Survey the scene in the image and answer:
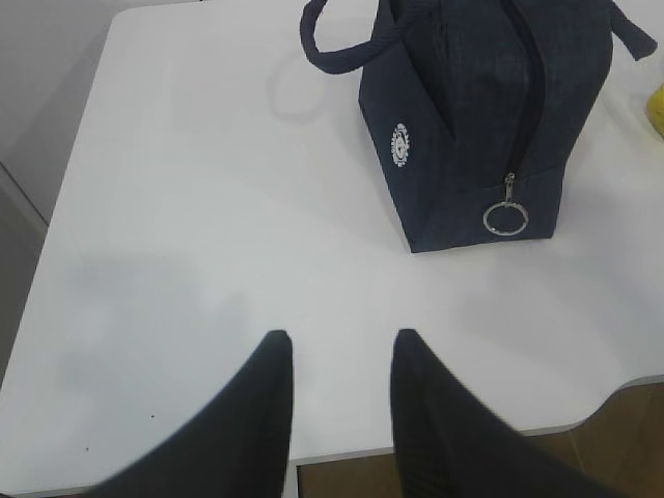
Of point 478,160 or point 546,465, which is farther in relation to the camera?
point 478,160

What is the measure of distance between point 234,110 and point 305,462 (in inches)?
13.91

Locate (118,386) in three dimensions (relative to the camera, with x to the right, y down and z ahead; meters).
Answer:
(-0.151, 0.109, 0.364)

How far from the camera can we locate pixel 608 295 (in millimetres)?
394

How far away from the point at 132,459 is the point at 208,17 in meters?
0.52

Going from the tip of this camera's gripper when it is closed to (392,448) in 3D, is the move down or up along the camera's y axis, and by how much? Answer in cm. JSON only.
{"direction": "down", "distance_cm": 10.4}

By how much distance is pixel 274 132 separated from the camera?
515mm

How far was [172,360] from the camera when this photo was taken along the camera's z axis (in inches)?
14.72

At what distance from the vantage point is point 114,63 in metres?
0.59

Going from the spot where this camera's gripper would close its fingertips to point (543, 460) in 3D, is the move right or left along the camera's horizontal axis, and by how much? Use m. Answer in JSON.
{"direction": "right", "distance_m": 0.026}

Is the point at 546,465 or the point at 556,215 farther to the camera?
the point at 556,215

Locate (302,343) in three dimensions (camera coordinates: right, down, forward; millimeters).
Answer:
(-22, 83, 378)

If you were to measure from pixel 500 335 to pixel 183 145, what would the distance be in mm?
341

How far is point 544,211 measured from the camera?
0.39m

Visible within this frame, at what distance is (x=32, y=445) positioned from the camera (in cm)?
34.2

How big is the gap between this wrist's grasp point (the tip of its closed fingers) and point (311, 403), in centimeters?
24.6

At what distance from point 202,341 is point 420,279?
0.573 ft

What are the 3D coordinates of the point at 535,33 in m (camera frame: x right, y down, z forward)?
(0.121, -0.118, 0.305)

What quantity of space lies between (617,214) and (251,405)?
44.0 cm

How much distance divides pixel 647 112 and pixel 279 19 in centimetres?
42.1

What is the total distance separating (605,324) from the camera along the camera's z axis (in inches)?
14.96

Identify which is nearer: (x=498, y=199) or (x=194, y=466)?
(x=194, y=466)

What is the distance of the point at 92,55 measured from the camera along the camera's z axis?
0.68 m

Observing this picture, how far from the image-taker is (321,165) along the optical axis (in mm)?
486

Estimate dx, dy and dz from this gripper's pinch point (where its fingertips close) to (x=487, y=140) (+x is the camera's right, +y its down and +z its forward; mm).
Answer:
(97, -95, 211)
